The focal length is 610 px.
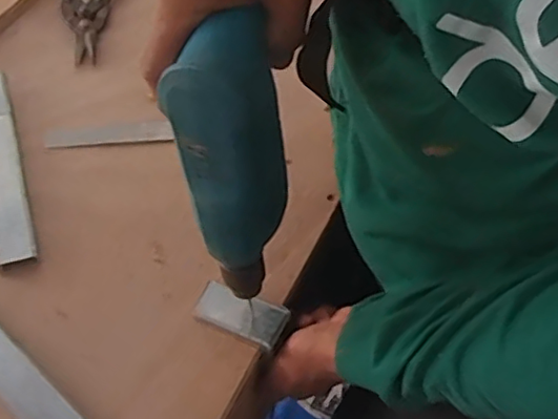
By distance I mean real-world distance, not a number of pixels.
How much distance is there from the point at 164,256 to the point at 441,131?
311mm

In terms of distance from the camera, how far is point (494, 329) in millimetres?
347

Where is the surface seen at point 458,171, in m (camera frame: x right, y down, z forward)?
(0.100, -0.021, 0.344)

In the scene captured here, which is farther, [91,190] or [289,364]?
[91,190]

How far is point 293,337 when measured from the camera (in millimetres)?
504

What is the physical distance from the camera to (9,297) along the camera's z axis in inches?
20.85

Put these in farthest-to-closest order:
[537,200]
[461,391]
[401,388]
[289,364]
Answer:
[289,364], [401,388], [461,391], [537,200]

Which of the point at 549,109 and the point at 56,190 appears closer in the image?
the point at 549,109

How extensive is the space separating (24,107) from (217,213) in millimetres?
400

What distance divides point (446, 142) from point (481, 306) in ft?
0.338

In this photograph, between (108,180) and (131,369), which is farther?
(108,180)

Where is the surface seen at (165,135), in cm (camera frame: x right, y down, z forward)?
(-12.0, -7.7, 64.5)

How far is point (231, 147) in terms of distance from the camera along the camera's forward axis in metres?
0.332

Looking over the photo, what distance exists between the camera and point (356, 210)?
1.553 feet

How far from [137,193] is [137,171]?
0.091ft

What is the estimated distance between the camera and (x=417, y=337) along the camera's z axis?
1.316 feet

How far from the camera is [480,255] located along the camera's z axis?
407 millimetres

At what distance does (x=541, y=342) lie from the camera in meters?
0.318

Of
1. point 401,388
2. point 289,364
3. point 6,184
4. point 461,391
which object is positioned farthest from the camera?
point 6,184

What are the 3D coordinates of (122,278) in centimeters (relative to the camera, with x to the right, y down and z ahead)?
(-14.1, 6.3, 54.8)

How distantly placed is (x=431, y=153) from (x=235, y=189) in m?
0.113

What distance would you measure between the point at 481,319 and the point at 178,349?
0.262 meters

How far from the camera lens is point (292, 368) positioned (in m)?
0.500
